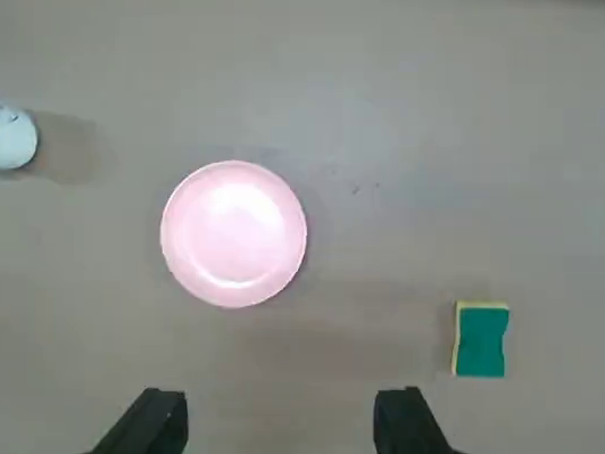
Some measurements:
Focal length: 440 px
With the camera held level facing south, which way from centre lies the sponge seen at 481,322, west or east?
west
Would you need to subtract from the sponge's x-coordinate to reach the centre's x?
yes
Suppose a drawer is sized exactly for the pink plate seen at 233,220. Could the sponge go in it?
yes
